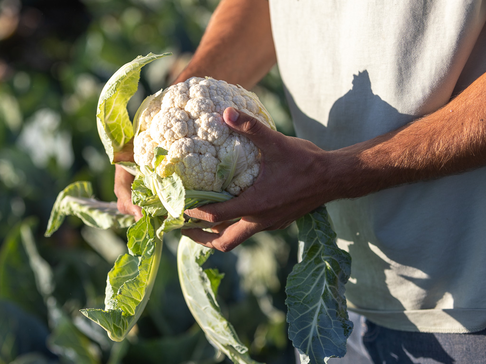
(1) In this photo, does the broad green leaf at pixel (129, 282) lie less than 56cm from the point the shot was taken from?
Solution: No.
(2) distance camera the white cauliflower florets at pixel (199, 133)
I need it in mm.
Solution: 743mm or so.
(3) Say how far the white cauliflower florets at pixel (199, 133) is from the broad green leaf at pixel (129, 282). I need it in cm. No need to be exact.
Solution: Around 19cm, point to point.
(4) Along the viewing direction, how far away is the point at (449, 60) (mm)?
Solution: About 716mm from the camera.
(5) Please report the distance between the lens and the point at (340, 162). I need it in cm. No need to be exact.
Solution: Approximately 73cm.
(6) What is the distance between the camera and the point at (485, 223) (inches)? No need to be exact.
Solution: Roughly 29in from the viewpoint.
